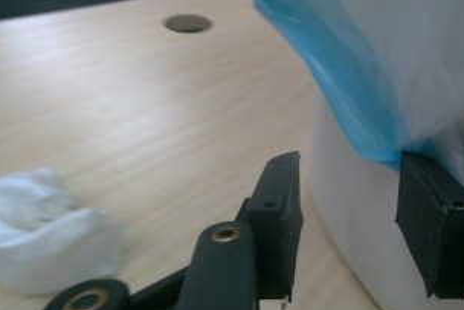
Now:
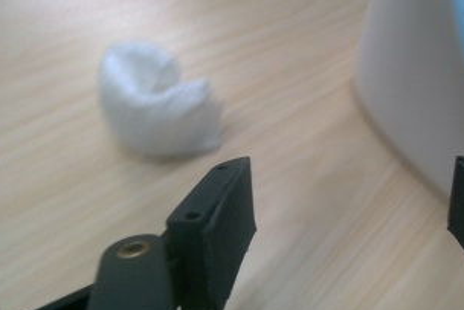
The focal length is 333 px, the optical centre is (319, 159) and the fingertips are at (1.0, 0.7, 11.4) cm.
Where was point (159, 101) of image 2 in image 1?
[34, 238]
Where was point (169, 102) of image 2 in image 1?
[47, 237]
